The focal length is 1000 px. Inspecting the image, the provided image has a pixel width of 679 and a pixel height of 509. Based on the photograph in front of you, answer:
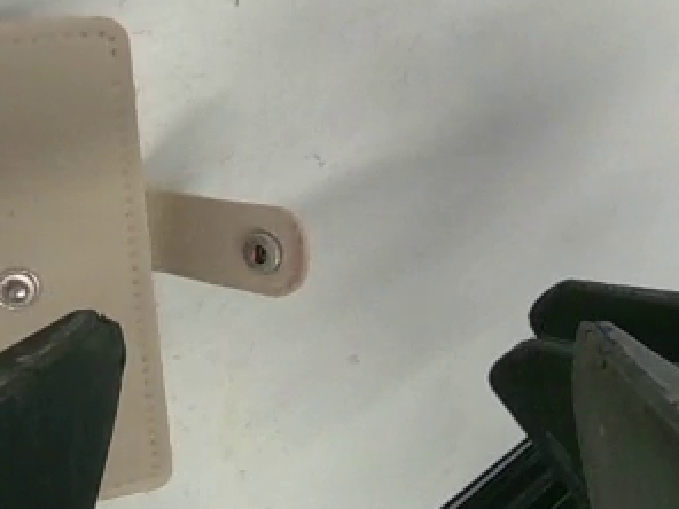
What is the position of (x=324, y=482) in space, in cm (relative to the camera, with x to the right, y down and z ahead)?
(-0.5, 7.8, 34.2)

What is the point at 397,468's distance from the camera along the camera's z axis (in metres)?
0.372

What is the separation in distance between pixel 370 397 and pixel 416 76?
0.367 ft

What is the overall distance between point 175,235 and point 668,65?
267 millimetres

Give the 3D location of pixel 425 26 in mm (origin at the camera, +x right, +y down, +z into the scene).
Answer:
(27, -72, 309)

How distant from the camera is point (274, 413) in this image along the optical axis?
314mm

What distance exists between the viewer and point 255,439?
31.2 cm

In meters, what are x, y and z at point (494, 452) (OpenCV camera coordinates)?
(0.066, 0.083, 0.419)

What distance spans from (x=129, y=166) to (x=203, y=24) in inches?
2.43

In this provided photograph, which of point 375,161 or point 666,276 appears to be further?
point 666,276

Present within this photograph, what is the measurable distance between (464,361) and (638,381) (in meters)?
0.271

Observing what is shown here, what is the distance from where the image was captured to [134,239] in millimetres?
209

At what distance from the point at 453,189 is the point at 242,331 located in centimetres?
9.5

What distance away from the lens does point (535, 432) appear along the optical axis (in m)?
0.187

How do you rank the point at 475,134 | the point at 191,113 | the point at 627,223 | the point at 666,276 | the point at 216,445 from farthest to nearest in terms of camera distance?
the point at 666,276, the point at 627,223, the point at 475,134, the point at 216,445, the point at 191,113

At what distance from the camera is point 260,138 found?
10.82 inches

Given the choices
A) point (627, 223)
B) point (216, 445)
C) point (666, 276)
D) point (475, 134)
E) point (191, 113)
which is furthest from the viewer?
point (666, 276)

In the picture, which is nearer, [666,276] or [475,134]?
[475,134]

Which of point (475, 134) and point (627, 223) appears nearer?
point (475, 134)

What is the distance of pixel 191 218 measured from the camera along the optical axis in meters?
0.245

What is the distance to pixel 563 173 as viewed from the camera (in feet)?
1.286

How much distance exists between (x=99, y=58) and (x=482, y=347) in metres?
0.231

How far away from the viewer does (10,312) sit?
203 mm
